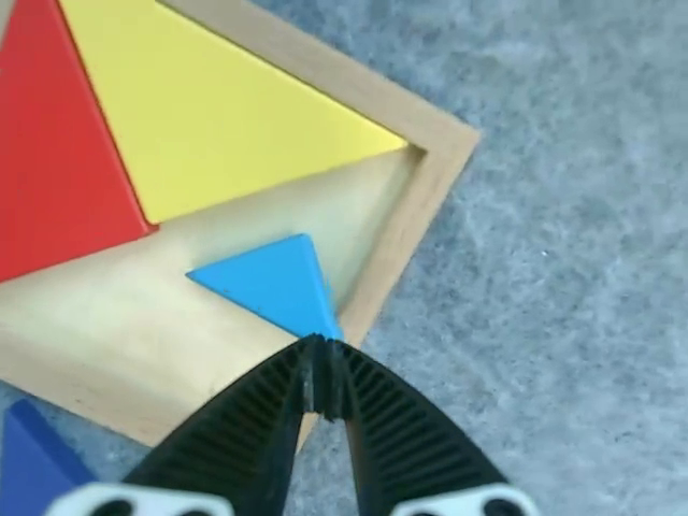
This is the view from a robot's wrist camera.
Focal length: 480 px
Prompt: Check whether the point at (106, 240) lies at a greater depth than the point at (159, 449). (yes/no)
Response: Yes

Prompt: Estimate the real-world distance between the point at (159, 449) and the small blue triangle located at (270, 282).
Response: 2.1 inches or so.

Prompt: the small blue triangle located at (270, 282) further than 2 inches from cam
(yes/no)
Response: Yes

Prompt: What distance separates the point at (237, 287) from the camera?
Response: Approximately 5.1 inches.

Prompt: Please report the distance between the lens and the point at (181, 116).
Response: About 4.6 inches.

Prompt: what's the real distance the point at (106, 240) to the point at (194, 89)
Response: About 1.7 inches apart.

